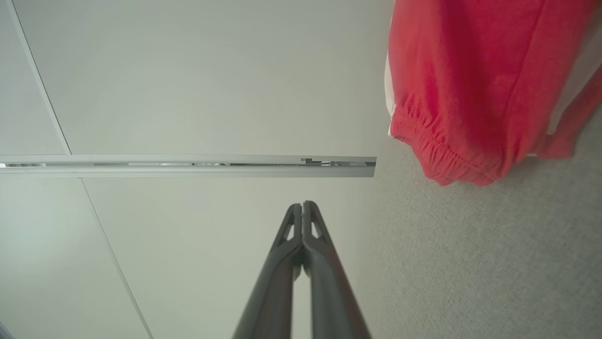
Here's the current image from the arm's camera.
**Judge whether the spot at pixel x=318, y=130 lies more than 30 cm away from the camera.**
Yes.

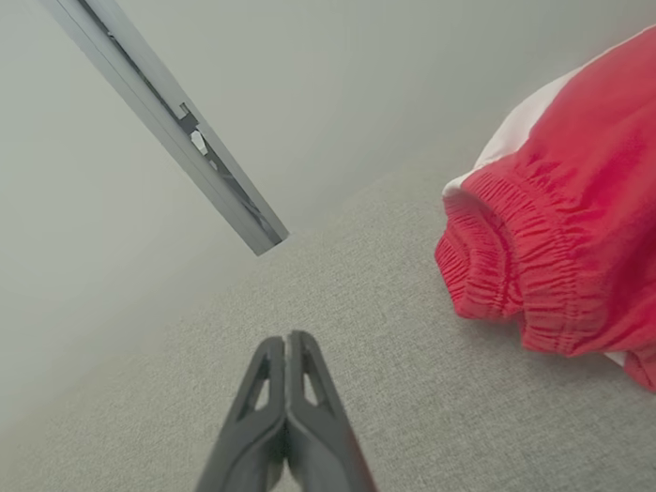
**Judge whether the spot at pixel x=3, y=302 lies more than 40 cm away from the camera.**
Yes.

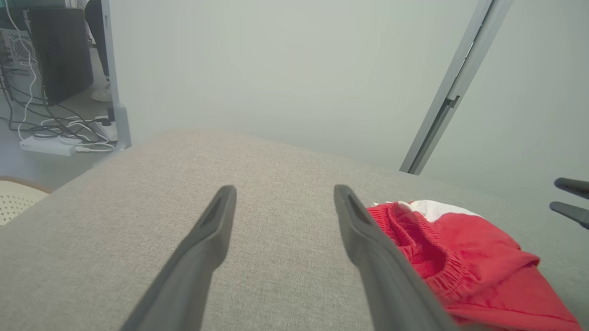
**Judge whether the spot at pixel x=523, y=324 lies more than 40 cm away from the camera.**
No.

